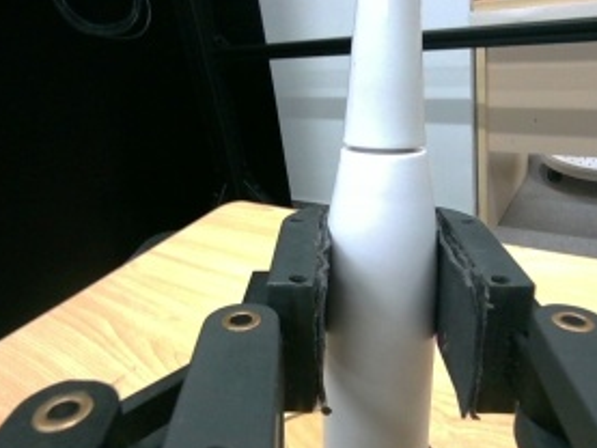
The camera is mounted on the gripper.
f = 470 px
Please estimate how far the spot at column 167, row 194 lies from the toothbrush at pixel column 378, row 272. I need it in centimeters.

That's roughly 152.9 centimeters.

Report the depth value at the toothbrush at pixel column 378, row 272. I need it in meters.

Maybe 0.092 meters.

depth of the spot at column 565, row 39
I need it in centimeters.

83.4 centimeters, roughly.

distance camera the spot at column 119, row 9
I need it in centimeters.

Estimated at 131.9 centimeters.

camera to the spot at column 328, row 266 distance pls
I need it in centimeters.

9.3 centimeters, roughly.

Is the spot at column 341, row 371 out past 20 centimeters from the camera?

No.

